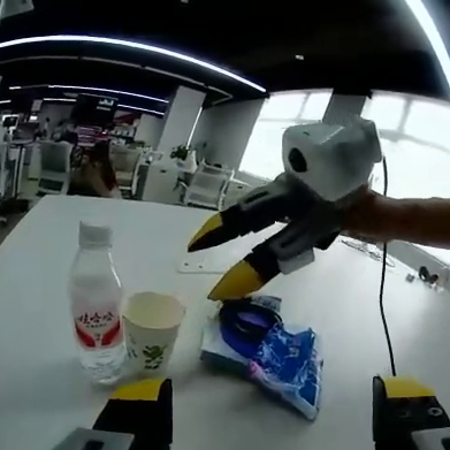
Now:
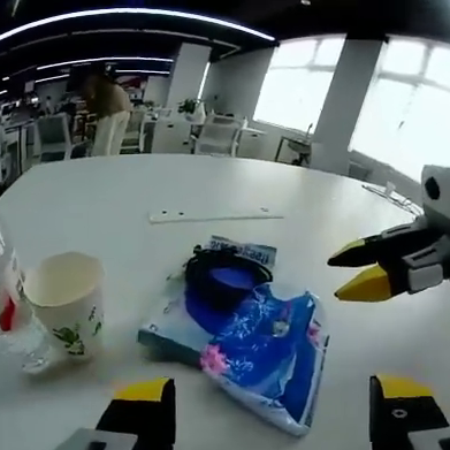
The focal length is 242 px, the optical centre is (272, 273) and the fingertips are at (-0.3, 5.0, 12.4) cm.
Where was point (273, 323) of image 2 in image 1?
[289, 348]
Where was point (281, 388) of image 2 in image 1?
[302, 382]
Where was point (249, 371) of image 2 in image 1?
[278, 376]
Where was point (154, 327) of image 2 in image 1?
[211, 348]
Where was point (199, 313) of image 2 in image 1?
[236, 342]
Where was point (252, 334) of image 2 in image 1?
[276, 354]
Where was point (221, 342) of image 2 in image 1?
[258, 359]
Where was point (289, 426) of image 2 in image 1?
[307, 409]
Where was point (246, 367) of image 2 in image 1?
[278, 373]
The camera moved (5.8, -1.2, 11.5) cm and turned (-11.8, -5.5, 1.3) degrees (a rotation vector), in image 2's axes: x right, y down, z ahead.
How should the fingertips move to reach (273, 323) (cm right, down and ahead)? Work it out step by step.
In image 1: (289, 348)
Lens distortion: small
With the camera's turn undone = (289, 348) rotated by (11.8, 5.5, -1.3) degrees = (313, 296)
Shift in x = 313 - 273 = 40 px
Pixels from centre = 313 - 272 = 41 px
Depth = (focal length · move right - pixels from centre · move ahead) / shift = (242 · 5.8 - 41 · 11.5) / 40 = (1403.6 - 471.5) / 40 = 932.1 / 40 = 23.3 cm
Right of the camera = (x - centre x) · depth / focal length = (273 - 272) · 23.3 / 242 = 0.1 cm
Down from the camera = (y - centre y) · depth / focal length = (323 - 273) · 23.3 / 242 = 4.8 cm
From the fingertips = (right, down, depth) - fingertips = (0.1, 4.8, 23.3) - (-0.3, 5.0, 12.4) = (0.4, -0.2, 10.9) cm
Is that point where the fingertips would close? no
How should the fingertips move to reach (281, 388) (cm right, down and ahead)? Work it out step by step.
In image 1: (302, 382)
Lens distortion: too large to triangulate
Depth ≈ 16.8 cm
Right of the camera ≈ 0.7 cm
Down from the camera ≈ 8.7 cm
From the fingertips = (right, down, depth) - fingertips = (0.7, 8.7, 16.8) - (-0.3, 5.0, 12.4) = (1.0, 3.7, 4.4) cm
Is that point where the fingertips would close? no
